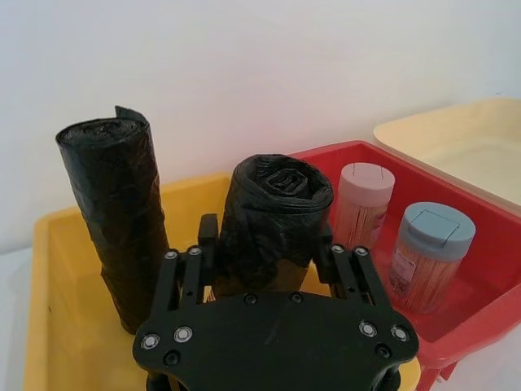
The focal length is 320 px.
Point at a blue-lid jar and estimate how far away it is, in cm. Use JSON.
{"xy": [431, 253], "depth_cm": 23.3}
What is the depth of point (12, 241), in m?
0.341
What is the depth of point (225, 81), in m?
0.370
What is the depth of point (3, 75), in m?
0.275
